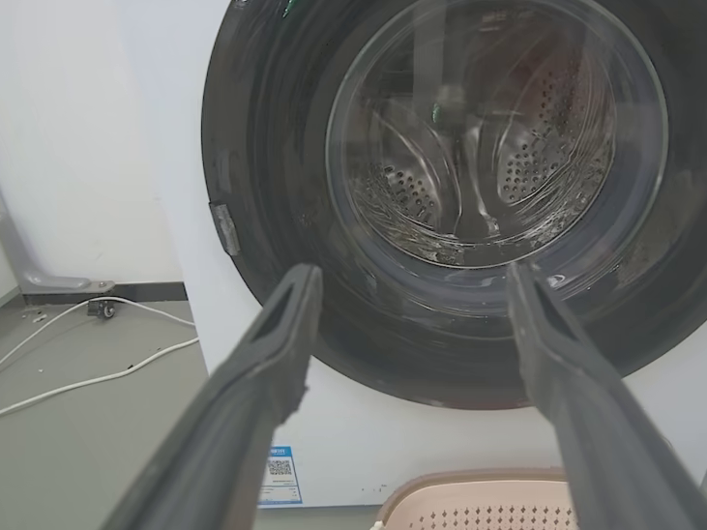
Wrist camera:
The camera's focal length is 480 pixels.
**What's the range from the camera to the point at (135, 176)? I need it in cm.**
108.8 cm.

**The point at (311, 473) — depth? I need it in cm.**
61.8 cm.

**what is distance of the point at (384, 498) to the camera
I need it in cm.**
63.2 cm.

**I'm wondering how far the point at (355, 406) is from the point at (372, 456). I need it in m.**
0.084 m.

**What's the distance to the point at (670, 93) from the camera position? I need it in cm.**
35.4 cm.

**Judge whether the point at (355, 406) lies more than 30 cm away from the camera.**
Yep.

